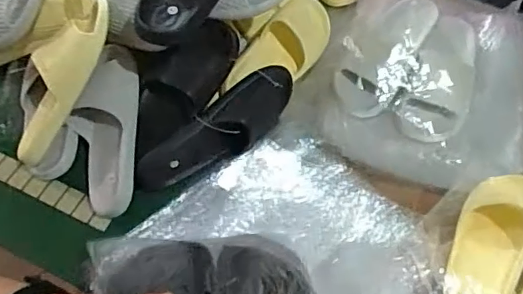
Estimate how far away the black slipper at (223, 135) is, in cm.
77.7
